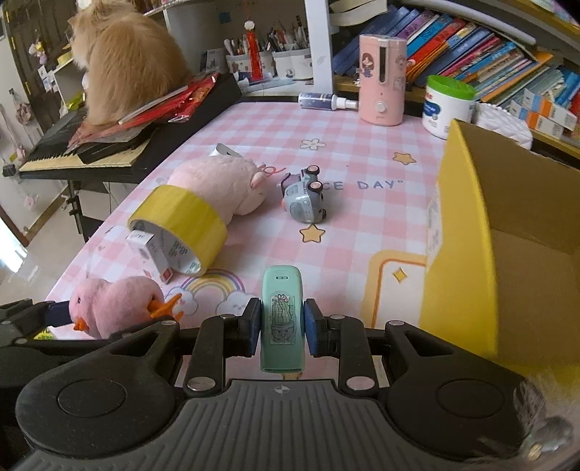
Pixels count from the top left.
How much extra depth does the point at (x=89, y=208) have over the point at (x=294, y=208), in cm? Roughly is fine. 145
Judging from the image, how far is the point at (x=89, y=208) from the point at (x=168, y=117), in cm? Roughly is fine. 177
I'd like to know which is nearer the camera: the point at (x=144, y=262) or the point at (x=168, y=117). point at (x=144, y=262)
Please compare the point at (x=393, y=305) and the point at (x=331, y=245) and say which is nearer to the camera. point at (x=393, y=305)
distance camera the point at (x=428, y=183)
I need it in cm. Roughly is fine. 32
So how far is the point at (x=331, y=245) from the point at (x=294, y=208), in cm? Roughly is fine. 5
